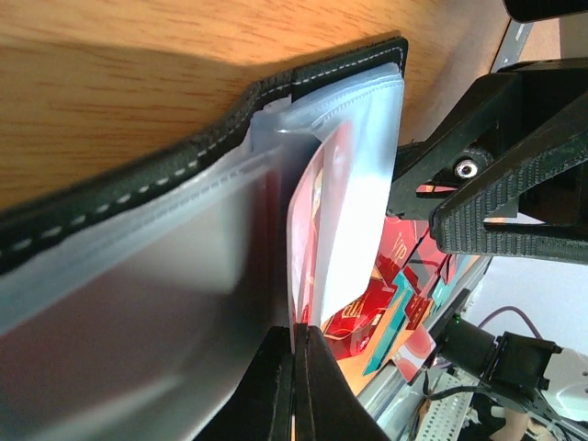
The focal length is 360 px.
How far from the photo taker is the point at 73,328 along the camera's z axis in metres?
0.062

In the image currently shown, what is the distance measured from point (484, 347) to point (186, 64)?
0.522m

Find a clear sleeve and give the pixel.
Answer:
[363,211]

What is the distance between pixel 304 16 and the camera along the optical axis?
0.084m

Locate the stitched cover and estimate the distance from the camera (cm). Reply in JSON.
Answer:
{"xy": [185, 159], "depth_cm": 6.8}

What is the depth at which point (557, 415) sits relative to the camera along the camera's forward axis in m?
0.400

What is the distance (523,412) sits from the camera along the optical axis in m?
0.421

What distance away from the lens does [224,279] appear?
0.090 meters

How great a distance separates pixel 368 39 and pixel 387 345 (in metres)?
0.261

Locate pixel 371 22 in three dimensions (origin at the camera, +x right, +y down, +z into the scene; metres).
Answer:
(0.024, -0.058, 0.105)

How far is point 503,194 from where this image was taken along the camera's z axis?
0.370 feet

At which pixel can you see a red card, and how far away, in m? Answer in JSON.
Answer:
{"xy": [308, 257], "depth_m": 0.109}

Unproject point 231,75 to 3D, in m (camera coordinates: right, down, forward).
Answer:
(-0.012, -0.030, 0.076)

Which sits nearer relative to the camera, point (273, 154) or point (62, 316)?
point (62, 316)

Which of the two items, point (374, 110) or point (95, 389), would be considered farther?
point (374, 110)

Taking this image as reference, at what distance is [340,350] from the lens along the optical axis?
0.670ft

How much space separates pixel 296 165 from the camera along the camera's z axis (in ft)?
0.304

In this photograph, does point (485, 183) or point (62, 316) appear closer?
point (62, 316)

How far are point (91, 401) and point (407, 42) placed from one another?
0.437 ft
